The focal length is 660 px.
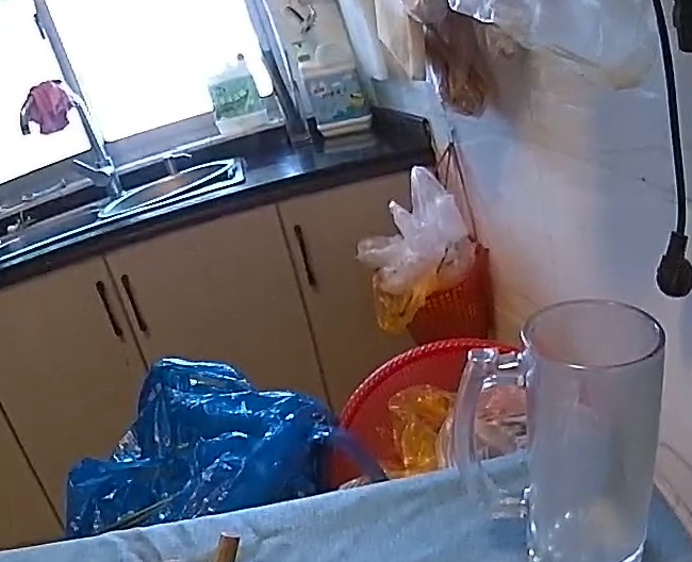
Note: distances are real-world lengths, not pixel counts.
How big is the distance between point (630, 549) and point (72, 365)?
125.5cm

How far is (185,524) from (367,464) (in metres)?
0.287

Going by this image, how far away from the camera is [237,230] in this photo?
1.312 metres

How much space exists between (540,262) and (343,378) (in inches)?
25.49

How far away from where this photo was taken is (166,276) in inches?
51.66

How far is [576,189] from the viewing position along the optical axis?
739 millimetres

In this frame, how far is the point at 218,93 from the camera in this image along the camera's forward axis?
5.835 ft

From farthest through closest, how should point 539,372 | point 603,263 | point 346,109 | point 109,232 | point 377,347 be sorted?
1. point 346,109
2. point 377,347
3. point 109,232
4. point 603,263
5. point 539,372

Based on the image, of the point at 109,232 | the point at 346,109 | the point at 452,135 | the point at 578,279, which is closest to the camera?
the point at 578,279

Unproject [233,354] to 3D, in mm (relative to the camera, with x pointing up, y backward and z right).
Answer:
(-160, -1388, -242)

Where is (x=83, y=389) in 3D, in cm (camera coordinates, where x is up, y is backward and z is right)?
(-23.3, -135.2, -58.0)

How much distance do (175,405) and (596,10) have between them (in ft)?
2.226

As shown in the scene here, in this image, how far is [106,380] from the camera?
4.445ft

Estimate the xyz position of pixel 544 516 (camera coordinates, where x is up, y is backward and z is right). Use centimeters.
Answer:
(-12.7, -35.7, 12.3)

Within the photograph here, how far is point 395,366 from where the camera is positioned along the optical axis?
86.0 centimetres

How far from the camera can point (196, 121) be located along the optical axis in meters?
1.836

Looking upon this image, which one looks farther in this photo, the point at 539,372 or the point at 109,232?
the point at 109,232

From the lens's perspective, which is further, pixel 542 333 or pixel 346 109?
pixel 346 109

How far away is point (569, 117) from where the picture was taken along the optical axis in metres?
0.698

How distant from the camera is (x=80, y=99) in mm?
1725

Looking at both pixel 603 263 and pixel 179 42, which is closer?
pixel 603 263

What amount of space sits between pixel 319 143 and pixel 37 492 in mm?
1137

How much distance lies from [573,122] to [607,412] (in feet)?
1.532
